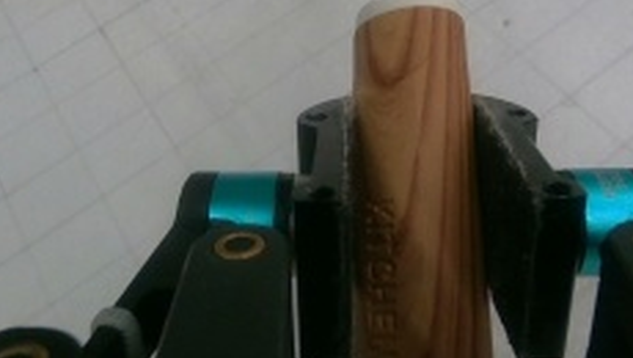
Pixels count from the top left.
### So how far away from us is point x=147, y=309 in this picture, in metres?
0.071

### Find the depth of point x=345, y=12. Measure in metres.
0.184

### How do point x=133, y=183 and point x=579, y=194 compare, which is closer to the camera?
point x=579, y=194

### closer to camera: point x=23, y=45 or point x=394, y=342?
point x=394, y=342

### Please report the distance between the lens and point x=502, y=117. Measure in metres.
0.087

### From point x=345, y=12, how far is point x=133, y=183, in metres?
0.082

